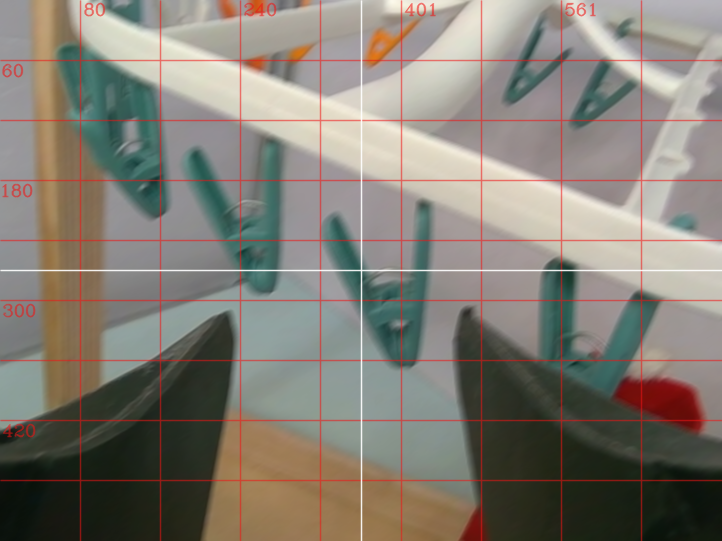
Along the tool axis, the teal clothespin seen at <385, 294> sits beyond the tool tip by 2.4 cm.
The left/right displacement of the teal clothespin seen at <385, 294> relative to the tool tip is 1.4 cm to the right.
